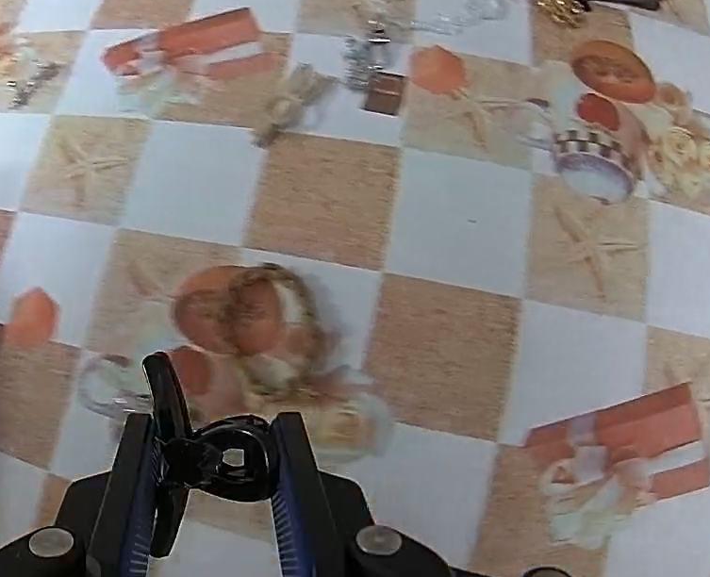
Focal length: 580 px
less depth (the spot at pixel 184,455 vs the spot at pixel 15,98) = spot at pixel 184,455
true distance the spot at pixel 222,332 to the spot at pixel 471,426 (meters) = 0.120
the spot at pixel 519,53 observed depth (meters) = 0.294
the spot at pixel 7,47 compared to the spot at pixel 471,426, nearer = spot at pixel 471,426
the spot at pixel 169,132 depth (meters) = 0.288
